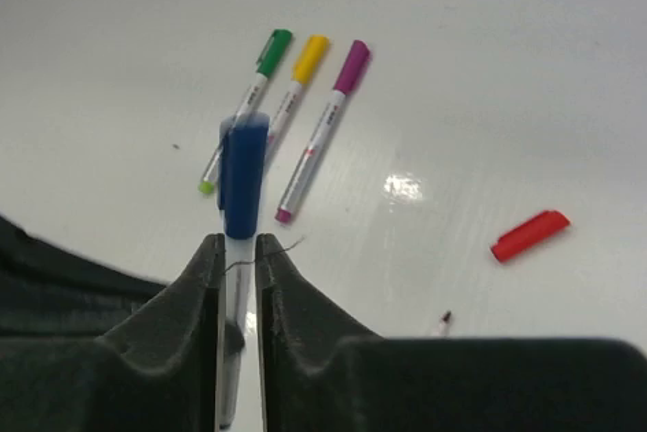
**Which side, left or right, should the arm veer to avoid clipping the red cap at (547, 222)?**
Left.

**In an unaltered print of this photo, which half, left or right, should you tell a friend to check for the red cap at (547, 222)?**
Right.

